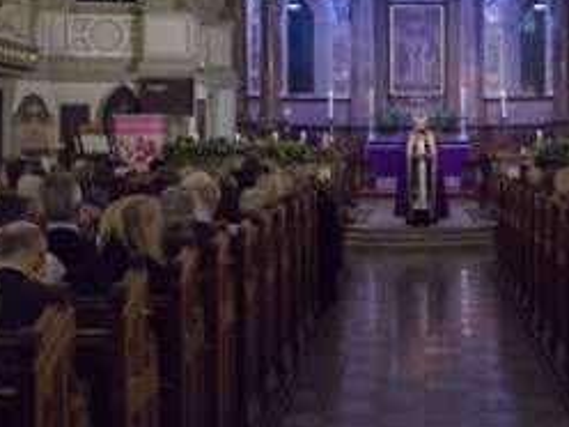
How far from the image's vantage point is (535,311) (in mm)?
10983

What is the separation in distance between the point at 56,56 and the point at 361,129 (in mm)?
9750

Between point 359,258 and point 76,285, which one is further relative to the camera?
point 359,258

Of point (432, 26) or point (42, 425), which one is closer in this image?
point (42, 425)

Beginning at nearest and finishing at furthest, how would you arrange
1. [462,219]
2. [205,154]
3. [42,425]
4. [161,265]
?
1. [42,425]
2. [161,265]
3. [205,154]
4. [462,219]

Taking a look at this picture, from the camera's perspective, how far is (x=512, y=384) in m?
8.30

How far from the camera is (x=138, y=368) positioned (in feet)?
15.4

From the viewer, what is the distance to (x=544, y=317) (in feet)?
33.9

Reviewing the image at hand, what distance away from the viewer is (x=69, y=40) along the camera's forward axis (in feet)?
65.3

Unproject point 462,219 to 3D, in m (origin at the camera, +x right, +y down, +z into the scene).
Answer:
(2.78, 0.10, 20.01)

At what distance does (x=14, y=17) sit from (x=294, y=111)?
1035 centimetres

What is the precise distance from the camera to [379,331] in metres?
10.6

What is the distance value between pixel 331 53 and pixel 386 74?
132 centimetres

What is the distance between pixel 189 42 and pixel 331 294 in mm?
8458

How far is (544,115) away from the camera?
26.7 meters

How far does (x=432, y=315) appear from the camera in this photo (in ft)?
37.5

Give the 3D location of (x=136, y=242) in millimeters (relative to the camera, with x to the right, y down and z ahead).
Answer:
(-606, 114, 5501)

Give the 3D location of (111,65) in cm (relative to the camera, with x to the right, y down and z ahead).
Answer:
(-261, -226, 1990)

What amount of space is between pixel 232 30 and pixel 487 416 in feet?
51.5

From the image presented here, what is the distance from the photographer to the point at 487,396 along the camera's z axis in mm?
7969

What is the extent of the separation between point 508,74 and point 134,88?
1075 cm

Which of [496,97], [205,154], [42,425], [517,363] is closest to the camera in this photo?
[42,425]
